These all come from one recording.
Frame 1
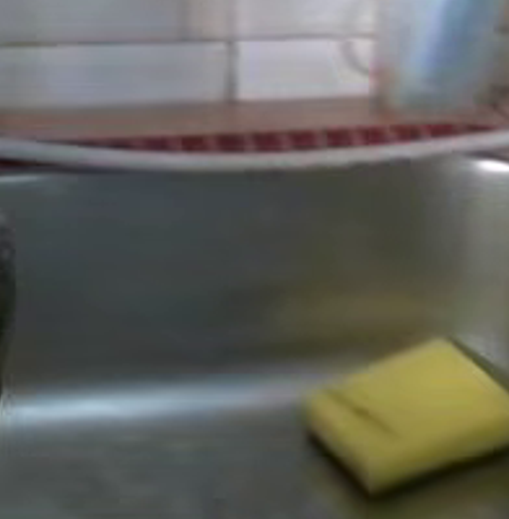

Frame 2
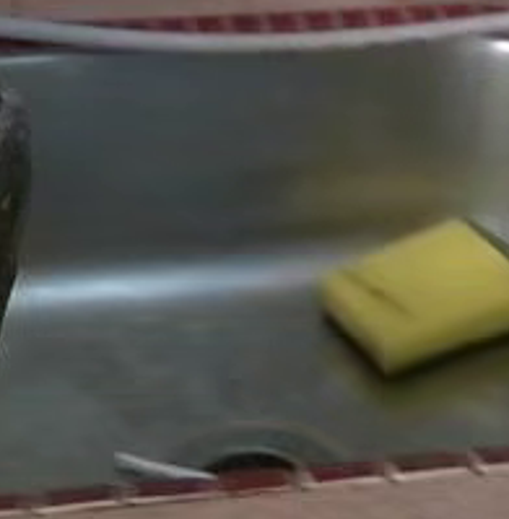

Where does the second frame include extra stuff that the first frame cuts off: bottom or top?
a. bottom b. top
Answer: a
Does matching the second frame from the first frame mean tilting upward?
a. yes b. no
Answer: b
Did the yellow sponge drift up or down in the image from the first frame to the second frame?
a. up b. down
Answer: a
